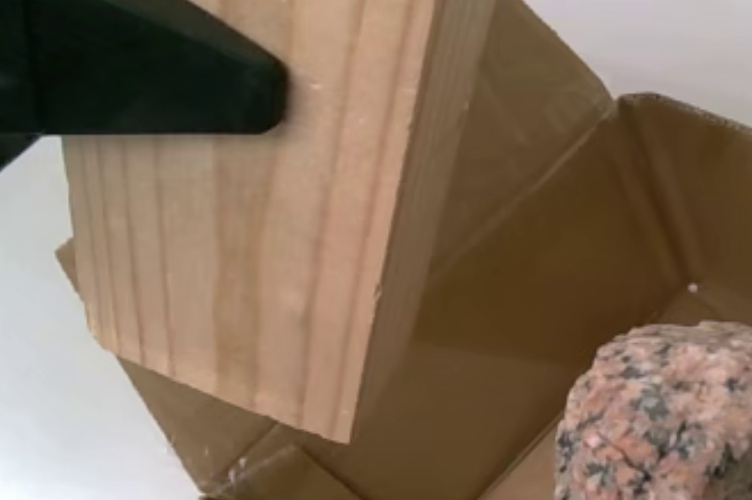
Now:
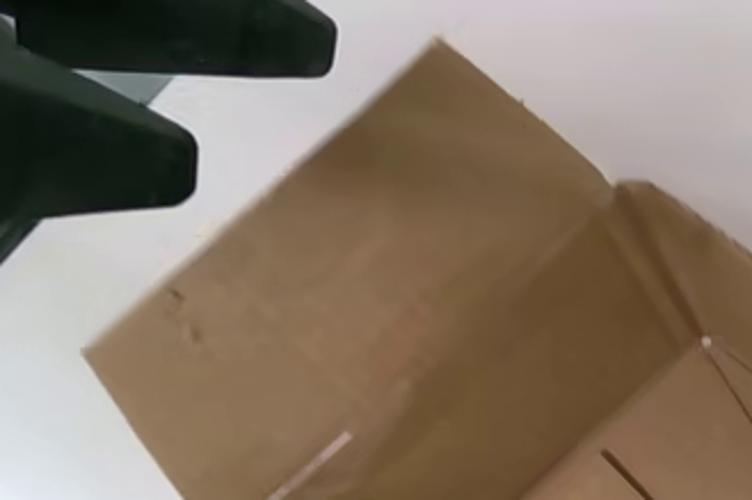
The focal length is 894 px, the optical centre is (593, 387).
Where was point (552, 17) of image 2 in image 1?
out of view
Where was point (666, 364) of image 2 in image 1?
[658, 320]
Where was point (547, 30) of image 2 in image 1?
out of view
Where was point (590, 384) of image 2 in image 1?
[575, 330]
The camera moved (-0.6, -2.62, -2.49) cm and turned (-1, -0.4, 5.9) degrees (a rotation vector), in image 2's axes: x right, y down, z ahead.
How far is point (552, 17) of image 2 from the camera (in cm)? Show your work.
Match in image 1: out of view, so can't triangulate
Estimated depth ≈ 58.3 cm
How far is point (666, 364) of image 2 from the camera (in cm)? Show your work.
Match in image 1: (658, 320)
Lens distortion: small
Without the rotation = (658, 320) rotated by (1, 0.4, -5.9) degrees = (656, 298)
Disparity in y = 298 - 364 = -66 px
Pixels from centre = 298 - 387 = -89 px
Depth = (focal length · move down - pixels from centre · move ahead) / disparity = (894 · (-2.62) - (-89) · (-2.49)) / (-66) = (-2342.28 - 221.61) / (-66) = -2563.89 / (-66) = 38.8 cm
